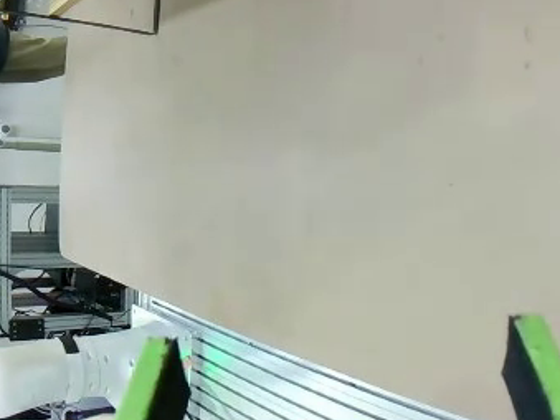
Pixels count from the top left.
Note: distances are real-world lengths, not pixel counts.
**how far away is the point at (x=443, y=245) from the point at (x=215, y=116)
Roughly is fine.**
36 cm

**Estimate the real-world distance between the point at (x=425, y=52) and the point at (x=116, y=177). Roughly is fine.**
61 cm

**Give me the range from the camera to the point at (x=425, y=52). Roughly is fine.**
45 cm

